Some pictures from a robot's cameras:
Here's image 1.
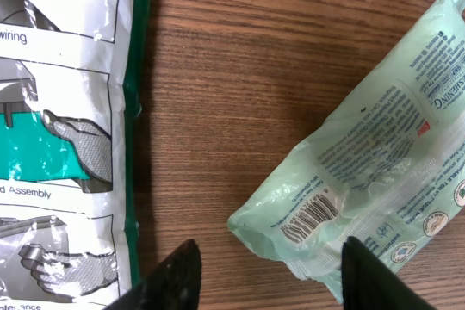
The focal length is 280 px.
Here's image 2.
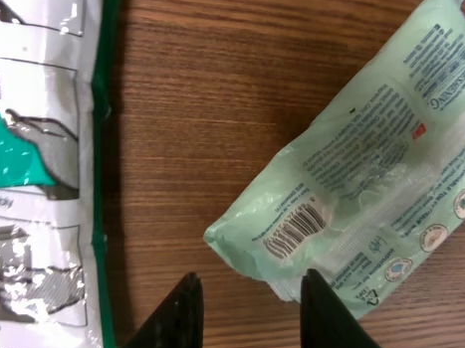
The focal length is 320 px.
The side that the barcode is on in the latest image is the right.
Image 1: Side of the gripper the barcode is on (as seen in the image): right
